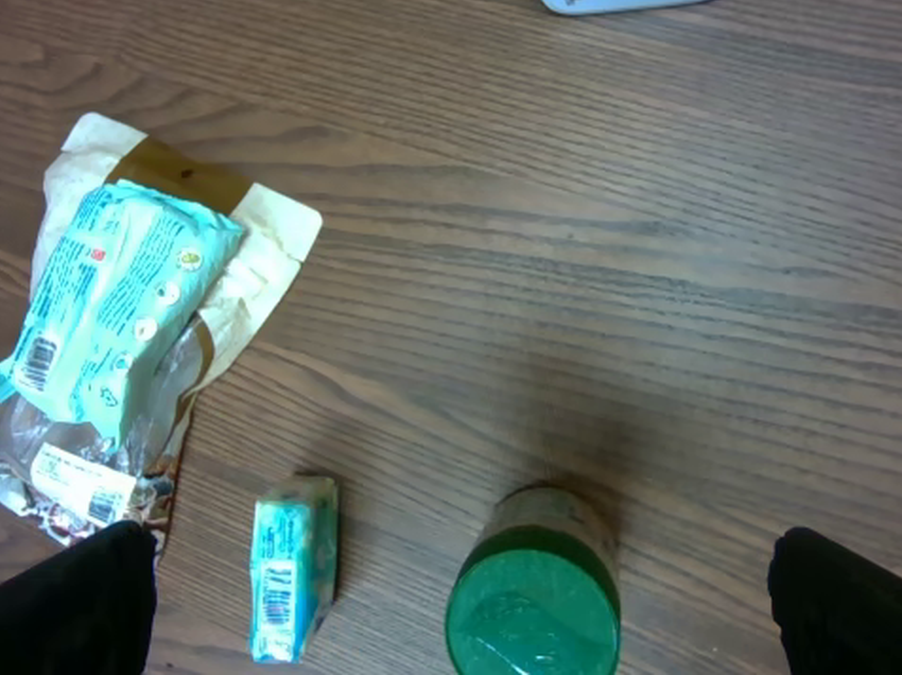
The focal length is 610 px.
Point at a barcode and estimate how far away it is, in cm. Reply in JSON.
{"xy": [36, 363], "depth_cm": 28.7}
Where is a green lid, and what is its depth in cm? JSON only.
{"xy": [532, 611], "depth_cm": 22.2}
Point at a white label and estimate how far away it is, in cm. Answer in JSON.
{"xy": [78, 483], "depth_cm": 31.2}
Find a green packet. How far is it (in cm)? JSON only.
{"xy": [292, 558], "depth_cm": 27.7}
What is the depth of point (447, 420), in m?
0.314
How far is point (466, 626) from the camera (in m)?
0.226
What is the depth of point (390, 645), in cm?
32.4
